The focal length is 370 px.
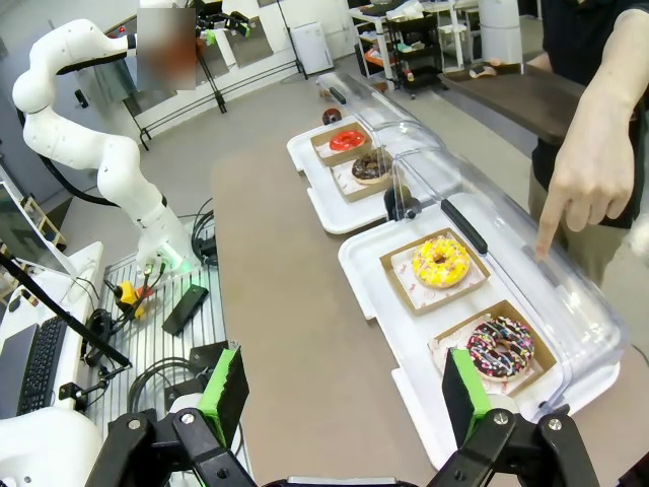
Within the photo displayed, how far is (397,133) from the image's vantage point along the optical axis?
64.3 centimetres

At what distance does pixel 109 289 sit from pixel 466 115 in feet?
8.394

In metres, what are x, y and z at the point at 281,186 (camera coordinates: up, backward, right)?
(0.169, -0.921, -0.112)

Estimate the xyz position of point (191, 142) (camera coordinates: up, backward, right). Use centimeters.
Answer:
(114.7, -353.9, -140.2)

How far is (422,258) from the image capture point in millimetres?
608

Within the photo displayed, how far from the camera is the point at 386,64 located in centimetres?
309.5

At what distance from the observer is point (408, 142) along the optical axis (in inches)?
23.91

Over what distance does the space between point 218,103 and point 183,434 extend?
14.234ft

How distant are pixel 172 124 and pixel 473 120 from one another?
3.396 m

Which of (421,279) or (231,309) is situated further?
(231,309)

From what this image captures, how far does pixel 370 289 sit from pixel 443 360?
185 mm

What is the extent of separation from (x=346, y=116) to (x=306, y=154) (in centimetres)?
23.6

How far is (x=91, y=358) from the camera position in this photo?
0.862 m

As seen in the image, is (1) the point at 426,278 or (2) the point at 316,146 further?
(2) the point at 316,146

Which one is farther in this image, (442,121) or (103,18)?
(103,18)

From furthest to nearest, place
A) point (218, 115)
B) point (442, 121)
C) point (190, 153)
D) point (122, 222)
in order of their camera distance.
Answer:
point (218, 115), point (190, 153), point (122, 222), point (442, 121)

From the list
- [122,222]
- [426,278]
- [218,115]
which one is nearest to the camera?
[426,278]

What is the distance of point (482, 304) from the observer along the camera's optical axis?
545 millimetres

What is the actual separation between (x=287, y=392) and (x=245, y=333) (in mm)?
149

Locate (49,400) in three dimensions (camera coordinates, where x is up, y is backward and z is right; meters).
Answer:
(-0.394, -0.720, -0.737)

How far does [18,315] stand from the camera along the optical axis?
1.029m

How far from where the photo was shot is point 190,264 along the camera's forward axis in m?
1.036

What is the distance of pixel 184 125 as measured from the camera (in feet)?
13.023
